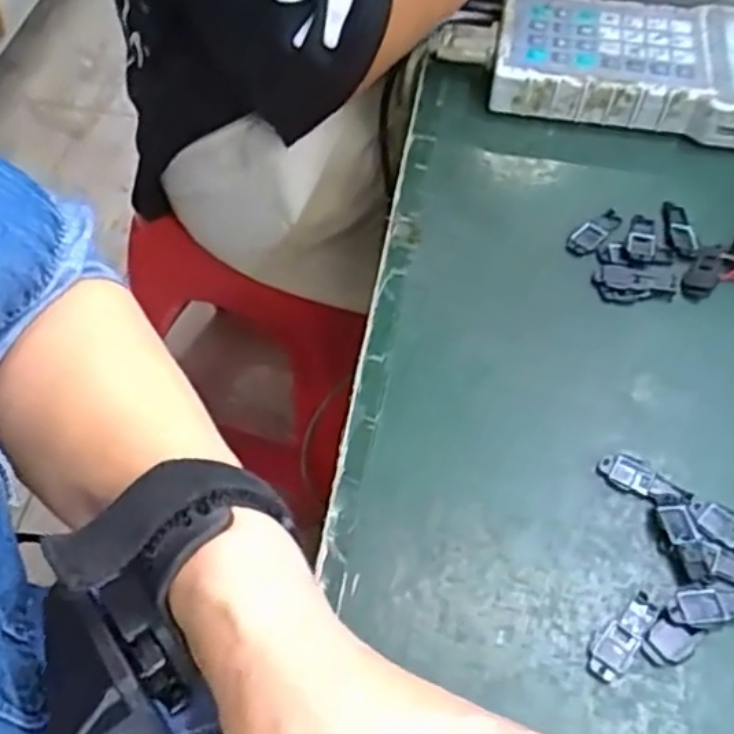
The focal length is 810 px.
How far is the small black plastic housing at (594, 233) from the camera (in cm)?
44.4
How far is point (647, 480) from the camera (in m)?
0.356
